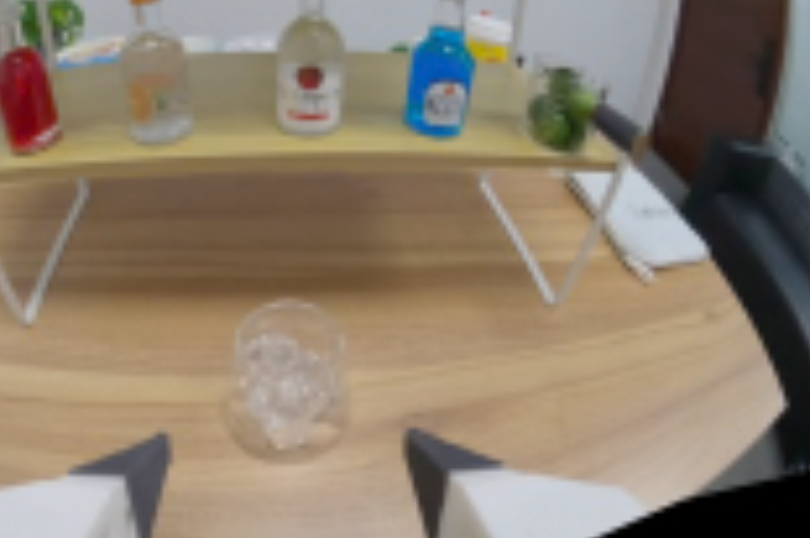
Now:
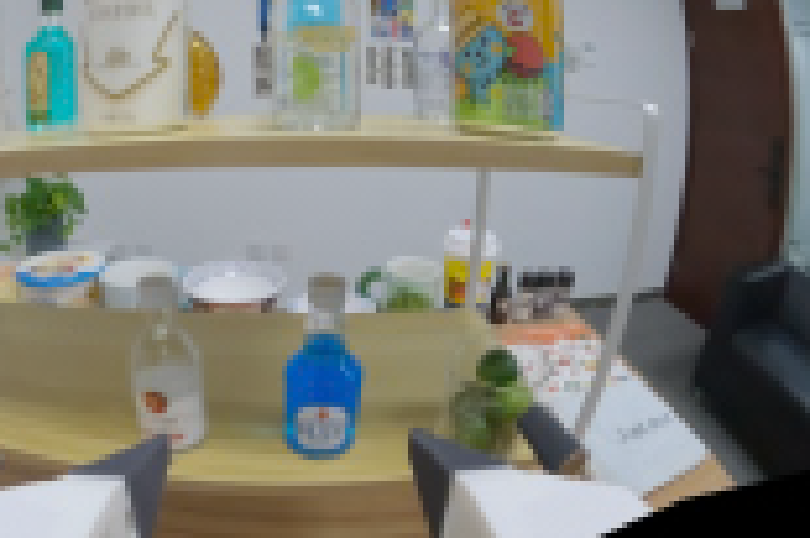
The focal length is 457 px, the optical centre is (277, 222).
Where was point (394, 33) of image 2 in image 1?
out of view
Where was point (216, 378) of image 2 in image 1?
hidden
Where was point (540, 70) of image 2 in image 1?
out of view
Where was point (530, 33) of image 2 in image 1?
out of view
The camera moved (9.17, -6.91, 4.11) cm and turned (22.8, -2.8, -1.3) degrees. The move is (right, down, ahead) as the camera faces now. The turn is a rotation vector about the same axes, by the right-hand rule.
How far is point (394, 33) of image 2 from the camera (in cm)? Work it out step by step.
Match in image 1: out of view, so can't triangulate
Depth by eye ≈ 185.1 cm
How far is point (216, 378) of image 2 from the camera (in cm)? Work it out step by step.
Match in image 1: hidden, so can't triangulate
Depth by eye ≈ 29.9 cm
